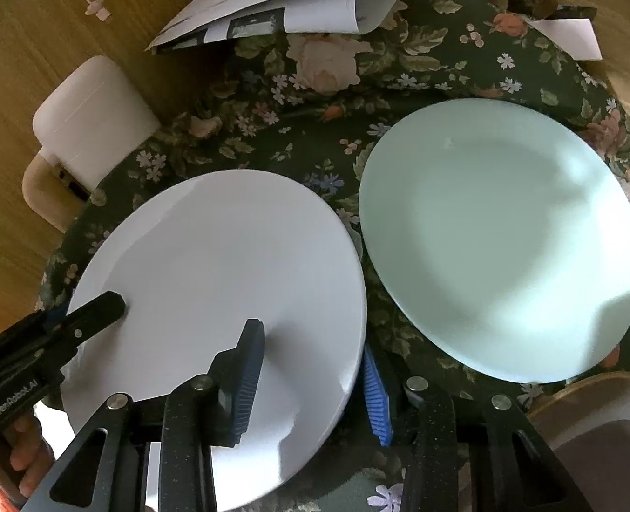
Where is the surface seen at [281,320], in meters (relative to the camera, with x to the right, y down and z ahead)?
(-0.015, 0.029, 0.127)

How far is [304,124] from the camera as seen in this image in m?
0.21

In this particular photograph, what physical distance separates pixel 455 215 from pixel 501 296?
0.05m

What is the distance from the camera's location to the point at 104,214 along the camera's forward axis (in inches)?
6.54

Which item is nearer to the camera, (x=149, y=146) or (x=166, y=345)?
(x=166, y=345)

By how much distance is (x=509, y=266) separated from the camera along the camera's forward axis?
0.404 ft

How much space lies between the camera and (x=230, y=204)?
0.17 metres

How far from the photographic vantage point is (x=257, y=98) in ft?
0.72

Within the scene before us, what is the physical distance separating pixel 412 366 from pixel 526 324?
61 mm

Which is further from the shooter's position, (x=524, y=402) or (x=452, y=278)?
(x=452, y=278)

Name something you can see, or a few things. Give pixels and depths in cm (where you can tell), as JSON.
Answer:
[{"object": "white plate", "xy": [230, 276], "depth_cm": 15.2}, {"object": "pale green plate", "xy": [500, 238], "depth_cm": 13.1}, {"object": "handle", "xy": [50, 189]}, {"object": "gold-rimmed glass bowl", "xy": [612, 453]}]

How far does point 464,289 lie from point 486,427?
0.08 meters

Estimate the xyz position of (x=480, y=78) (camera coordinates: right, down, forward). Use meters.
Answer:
(0.107, -0.113, 0.136)

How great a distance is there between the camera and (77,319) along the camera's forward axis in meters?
0.12

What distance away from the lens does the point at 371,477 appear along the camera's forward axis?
0.297 ft

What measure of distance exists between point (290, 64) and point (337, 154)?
80 mm

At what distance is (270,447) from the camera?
92 millimetres
